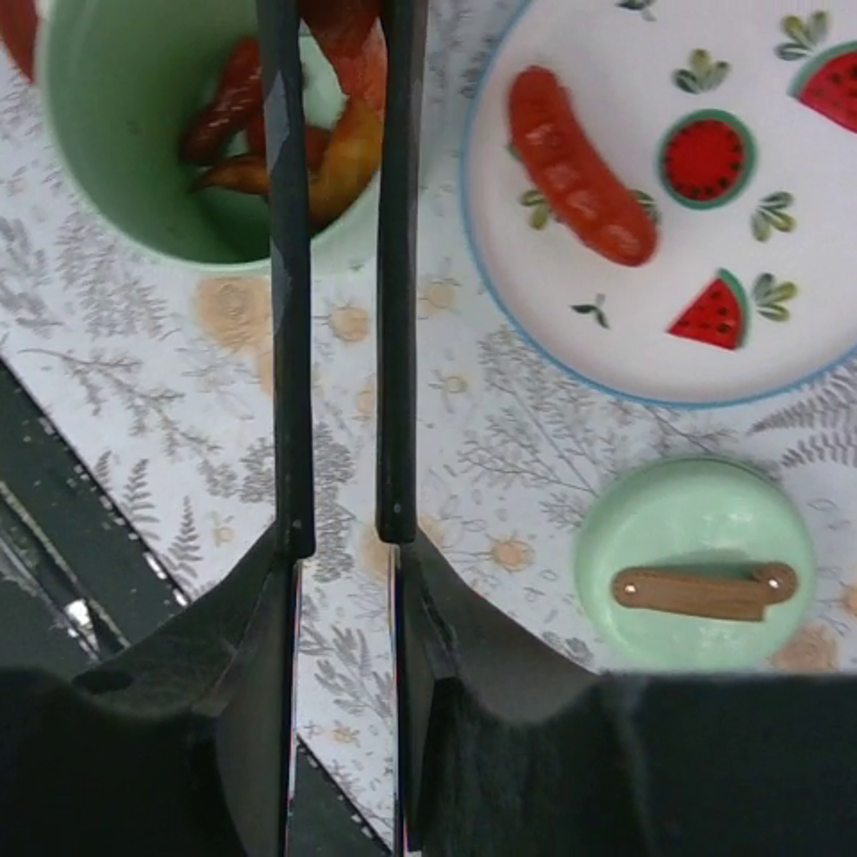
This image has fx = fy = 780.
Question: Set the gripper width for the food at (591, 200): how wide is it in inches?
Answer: about 1.0 in

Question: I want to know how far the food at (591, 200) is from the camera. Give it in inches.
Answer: about 12.5 in

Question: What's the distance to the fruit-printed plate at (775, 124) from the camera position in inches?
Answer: about 12.9 in

